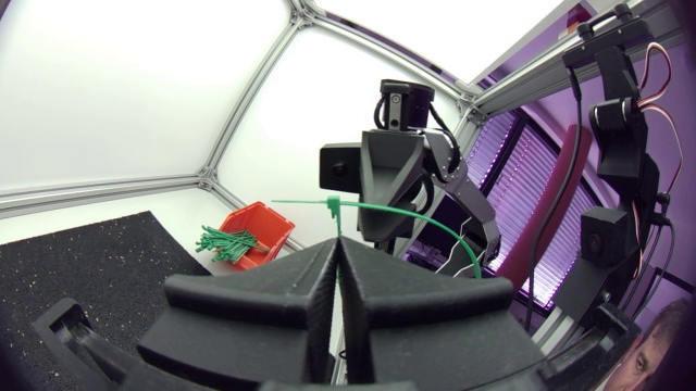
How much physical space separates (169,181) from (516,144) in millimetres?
2888

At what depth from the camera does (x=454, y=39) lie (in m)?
0.510

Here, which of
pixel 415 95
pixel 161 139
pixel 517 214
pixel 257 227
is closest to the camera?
pixel 415 95

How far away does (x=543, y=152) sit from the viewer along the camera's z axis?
7.129ft

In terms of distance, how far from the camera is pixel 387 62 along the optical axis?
778 mm

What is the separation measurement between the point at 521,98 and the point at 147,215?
991 millimetres

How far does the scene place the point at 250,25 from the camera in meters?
0.633

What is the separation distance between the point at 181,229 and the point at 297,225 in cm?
40.9

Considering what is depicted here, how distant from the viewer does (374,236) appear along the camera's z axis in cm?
14.0

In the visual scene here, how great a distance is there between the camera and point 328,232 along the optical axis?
840 mm

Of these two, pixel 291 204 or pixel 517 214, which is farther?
pixel 517 214

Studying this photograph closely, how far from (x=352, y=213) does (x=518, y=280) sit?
206.5cm

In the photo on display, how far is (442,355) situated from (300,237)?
33.70 inches

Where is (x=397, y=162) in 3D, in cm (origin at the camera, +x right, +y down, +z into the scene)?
(4.5, -1.1, 18.2)

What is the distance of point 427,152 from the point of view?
29.4 cm

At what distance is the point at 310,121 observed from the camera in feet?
2.719

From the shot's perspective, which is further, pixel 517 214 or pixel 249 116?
pixel 517 214

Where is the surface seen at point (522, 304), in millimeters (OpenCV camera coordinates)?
(2371, 1639, 2184)

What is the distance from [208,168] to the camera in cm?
84.9

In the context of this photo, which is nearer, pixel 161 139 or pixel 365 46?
pixel 161 139

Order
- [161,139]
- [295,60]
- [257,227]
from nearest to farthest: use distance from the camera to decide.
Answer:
[161,139], [257,227], [295,60]

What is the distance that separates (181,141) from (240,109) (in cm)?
25.7

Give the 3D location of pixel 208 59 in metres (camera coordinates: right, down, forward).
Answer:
(-0.370, -0.337, 0.576)
